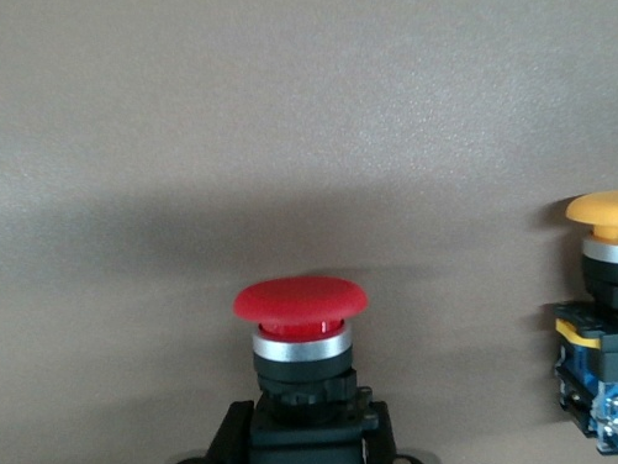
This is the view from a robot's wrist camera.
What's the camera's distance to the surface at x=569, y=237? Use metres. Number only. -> 0.155
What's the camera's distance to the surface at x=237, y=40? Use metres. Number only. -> 0.155
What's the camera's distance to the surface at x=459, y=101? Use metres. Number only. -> 0.152
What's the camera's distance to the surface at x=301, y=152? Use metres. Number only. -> 0.158
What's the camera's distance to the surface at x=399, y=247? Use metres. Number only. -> 0.159
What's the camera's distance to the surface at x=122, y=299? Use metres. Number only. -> 0.168
